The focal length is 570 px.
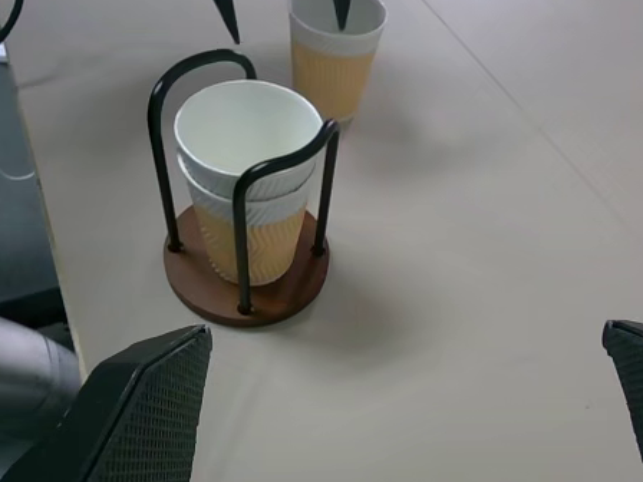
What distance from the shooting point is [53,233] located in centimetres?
36.1

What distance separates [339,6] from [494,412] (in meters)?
0.287

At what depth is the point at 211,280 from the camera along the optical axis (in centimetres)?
34.7

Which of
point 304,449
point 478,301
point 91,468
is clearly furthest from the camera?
point 478,301

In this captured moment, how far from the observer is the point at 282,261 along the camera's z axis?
1.086ft

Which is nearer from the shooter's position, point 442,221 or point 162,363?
point 162,363

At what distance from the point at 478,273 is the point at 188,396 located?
31.5 centimetres

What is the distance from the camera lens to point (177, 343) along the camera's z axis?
0.091 meters

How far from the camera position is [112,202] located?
37.8 cm

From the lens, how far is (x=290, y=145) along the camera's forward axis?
0.281 metres

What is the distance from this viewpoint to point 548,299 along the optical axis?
375mm

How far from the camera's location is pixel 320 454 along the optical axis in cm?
29.6

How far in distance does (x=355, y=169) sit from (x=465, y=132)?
0.111 m

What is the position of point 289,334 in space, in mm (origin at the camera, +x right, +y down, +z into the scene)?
(-18, 56, 336)

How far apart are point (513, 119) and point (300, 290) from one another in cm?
26.2

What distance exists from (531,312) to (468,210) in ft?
0.294

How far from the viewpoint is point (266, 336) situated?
1.095 feet

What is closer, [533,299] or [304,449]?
[304,449]

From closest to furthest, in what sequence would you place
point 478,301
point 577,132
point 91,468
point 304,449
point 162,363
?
point 91,468, point 162,363, point 304,449, point 478,301, point 577,132

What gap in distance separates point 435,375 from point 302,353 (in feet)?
0.262

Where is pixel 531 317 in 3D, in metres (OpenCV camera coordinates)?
(0.138, 0.051, 0.363)

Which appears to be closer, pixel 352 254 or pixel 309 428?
pixel 309 428

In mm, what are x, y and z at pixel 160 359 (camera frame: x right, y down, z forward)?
(-23, 17, 83)
